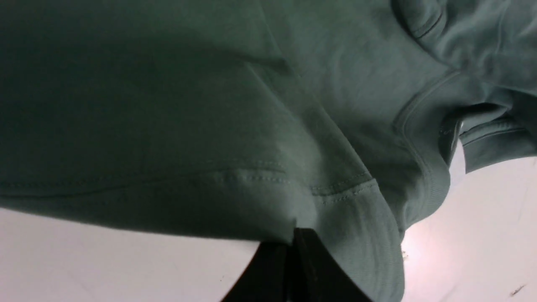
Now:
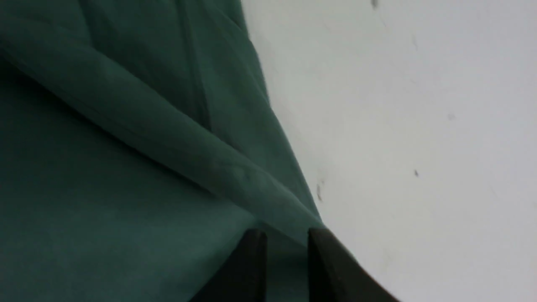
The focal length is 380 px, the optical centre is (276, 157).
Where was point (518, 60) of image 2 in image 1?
out of view
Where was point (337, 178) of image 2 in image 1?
out of view
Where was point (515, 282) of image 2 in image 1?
out of view
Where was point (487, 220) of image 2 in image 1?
out of view
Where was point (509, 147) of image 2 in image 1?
out of view
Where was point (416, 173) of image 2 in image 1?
out of view
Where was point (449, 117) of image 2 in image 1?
out of view
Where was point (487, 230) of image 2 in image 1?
out of view
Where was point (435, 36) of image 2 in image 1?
out of view
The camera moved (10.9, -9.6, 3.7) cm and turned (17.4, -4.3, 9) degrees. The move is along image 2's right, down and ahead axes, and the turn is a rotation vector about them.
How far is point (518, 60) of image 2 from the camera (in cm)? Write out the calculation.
Match in image 1: out of view, so can't triangulate
Depth ≈ 30.3 cm
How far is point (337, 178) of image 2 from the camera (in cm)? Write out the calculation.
Match in image 1: out of view, so can't triangulate
Depth ≈ 22.9 cm
